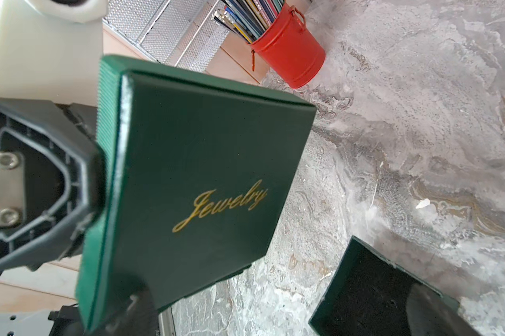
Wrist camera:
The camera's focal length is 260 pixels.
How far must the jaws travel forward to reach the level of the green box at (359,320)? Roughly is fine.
3 in

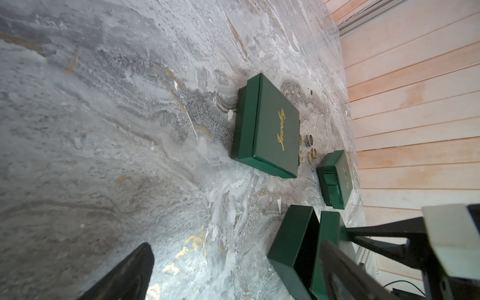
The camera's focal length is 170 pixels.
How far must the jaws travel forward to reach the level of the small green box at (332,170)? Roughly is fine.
8 in

